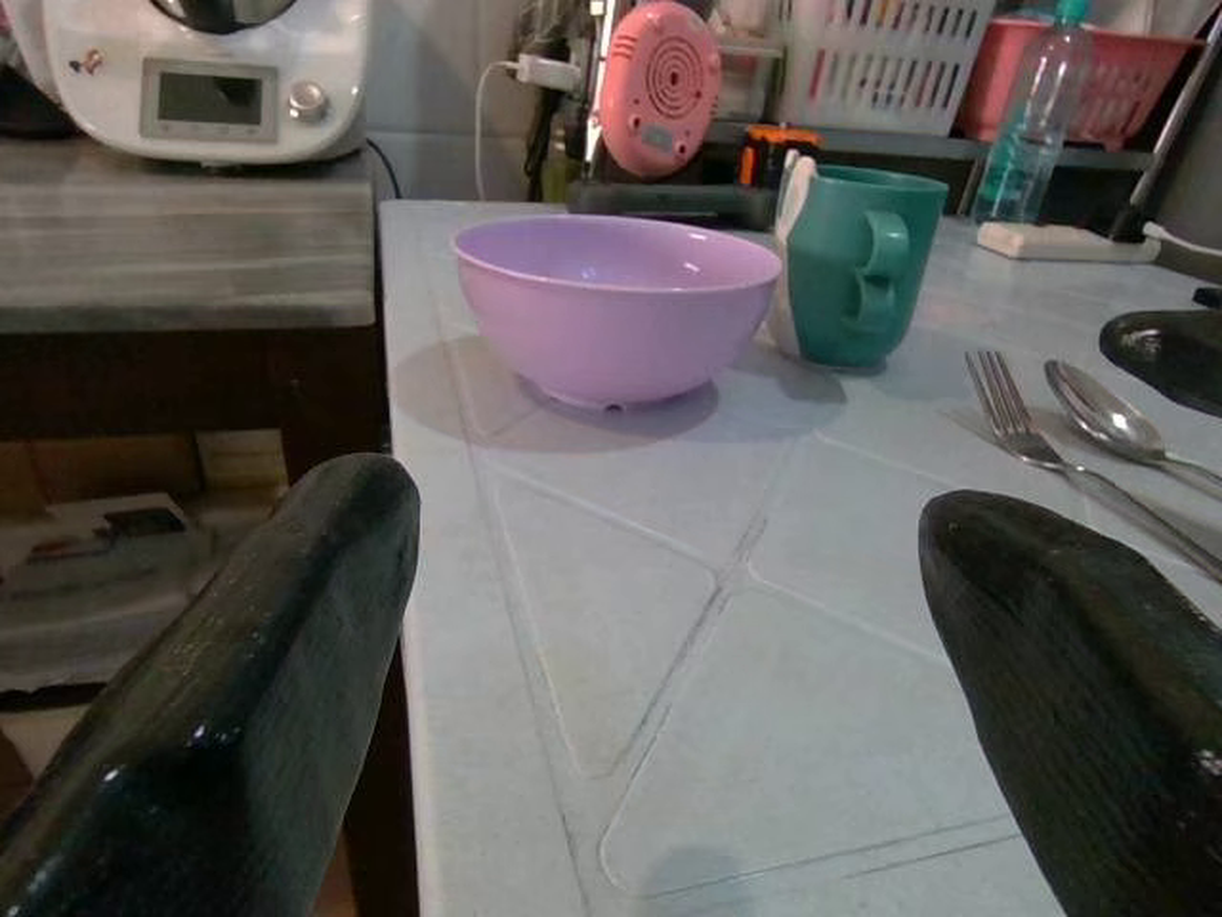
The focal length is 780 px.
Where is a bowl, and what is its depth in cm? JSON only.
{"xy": [613, 310], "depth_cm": 28.2}
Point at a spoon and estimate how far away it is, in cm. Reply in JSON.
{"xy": [1100, 411], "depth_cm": 35.2}
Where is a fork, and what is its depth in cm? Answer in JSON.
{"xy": [999, 396], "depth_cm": 35.9}
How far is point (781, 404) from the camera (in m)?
0.377
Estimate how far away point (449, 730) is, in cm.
19.0
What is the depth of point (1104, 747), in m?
0.065
